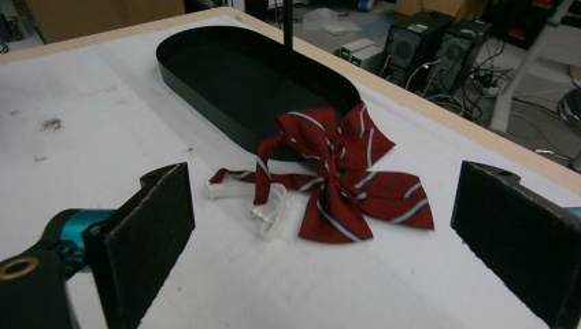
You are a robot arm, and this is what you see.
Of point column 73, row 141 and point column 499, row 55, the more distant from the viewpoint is point column 499, row 55.
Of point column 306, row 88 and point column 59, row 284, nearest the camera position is point column 59, row 284.
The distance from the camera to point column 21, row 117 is 13in.
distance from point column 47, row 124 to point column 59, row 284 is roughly 14in
